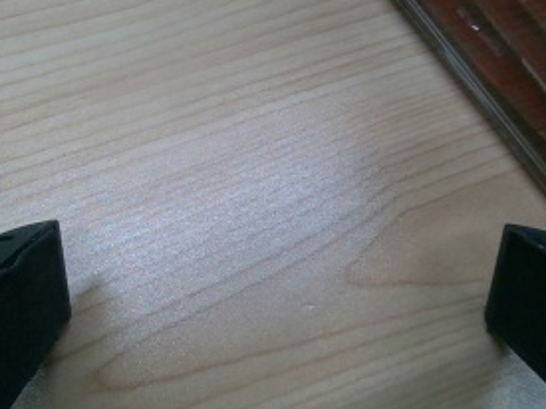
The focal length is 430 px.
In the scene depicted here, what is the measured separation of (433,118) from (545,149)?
2.8 centimetres

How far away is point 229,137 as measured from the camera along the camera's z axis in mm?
117

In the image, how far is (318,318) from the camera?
98 millimetres

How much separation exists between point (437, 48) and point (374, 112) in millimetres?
32

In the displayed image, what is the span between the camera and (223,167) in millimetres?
113

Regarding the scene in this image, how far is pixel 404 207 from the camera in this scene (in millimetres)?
112

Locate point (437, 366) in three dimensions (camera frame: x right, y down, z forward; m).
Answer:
(0.035, 0.035, 0.095)

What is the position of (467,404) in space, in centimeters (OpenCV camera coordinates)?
(4.0, 4.2, 9.2)

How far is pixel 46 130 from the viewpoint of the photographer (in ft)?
0.37

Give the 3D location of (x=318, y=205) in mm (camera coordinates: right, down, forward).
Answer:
(11, 0, 110)

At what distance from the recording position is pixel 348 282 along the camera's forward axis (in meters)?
0.10

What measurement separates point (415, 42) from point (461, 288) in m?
0.08

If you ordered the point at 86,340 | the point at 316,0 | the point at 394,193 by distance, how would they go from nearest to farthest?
the point at 86,340 → the point at 394,193 → the point at 316,0

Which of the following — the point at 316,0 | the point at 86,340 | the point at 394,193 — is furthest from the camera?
the point at 316,0

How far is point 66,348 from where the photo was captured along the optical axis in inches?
3.54

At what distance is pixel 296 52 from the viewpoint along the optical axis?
13.2 centimetres

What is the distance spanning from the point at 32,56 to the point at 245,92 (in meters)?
0.07

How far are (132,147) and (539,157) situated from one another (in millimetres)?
105

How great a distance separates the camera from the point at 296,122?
12.1 centimetres

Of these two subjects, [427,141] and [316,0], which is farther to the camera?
[316,0]

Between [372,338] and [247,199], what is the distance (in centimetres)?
4.4

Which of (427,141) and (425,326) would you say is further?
(427,141)

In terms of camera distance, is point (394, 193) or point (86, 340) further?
point (394, 193)
